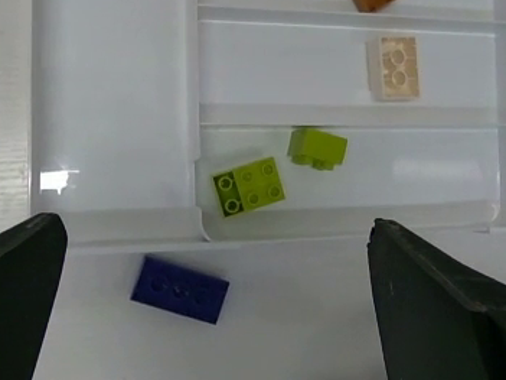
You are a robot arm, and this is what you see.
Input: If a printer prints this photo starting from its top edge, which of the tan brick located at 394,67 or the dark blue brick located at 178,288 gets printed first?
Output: the tan brick
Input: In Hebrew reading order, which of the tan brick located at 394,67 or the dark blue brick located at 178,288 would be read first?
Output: the tan brick
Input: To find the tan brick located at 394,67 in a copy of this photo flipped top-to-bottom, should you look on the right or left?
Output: right
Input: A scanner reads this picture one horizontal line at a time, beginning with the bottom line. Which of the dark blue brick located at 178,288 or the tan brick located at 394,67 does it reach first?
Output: the dark blue brick
